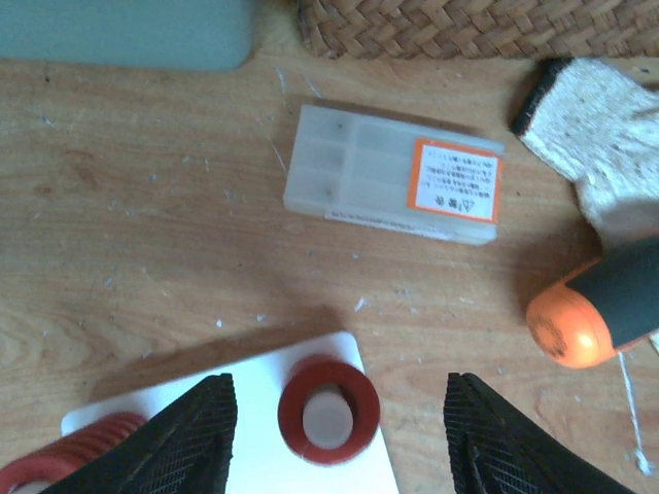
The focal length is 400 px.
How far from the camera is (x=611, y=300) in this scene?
0.506 feet

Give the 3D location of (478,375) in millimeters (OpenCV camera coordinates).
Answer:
(66, 57, 186)

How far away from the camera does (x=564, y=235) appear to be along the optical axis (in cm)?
20.1

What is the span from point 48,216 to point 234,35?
0.385ft

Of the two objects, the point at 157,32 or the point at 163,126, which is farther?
the point at 163,126

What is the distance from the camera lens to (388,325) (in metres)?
0.186

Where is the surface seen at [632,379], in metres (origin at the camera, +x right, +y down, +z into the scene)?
(0.143, 0.061, 0.191)

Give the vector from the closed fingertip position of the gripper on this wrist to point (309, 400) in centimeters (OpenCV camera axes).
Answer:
(-0.8, 0.8, 1.6)

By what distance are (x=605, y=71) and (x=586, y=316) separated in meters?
0.140

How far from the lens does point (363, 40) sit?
0.188m

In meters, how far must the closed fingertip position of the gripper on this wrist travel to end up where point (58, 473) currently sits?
0.078

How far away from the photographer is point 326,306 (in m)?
0.186

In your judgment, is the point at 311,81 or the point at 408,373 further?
the point at 311,81

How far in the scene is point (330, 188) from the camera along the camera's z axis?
0.177 metres

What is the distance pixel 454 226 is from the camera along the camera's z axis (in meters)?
0.180

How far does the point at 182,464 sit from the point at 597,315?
15.2cm

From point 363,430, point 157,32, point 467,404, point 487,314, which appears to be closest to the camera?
point 467,404

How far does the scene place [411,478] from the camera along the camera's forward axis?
175 millimetres

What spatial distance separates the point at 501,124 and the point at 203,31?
0.493 ft

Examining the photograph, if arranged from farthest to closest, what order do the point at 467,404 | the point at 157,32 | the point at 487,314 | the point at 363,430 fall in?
the point at 487,314
the point at 157,32
the point at 363,430
the point at 467,404

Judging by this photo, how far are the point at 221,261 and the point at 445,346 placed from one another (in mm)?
111

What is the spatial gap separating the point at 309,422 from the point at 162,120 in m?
0.160

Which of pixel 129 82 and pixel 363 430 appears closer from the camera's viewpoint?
pixel 363 430

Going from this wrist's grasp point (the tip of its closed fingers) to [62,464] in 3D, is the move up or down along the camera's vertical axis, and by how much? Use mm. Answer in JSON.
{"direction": "down", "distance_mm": 23}

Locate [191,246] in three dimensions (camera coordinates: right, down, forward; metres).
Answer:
(-0.067, -0.003, 0.185)

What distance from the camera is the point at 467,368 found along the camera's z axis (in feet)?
0.609

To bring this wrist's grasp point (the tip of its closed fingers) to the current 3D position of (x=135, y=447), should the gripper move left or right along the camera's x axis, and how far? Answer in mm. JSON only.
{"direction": "left", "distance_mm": 31}
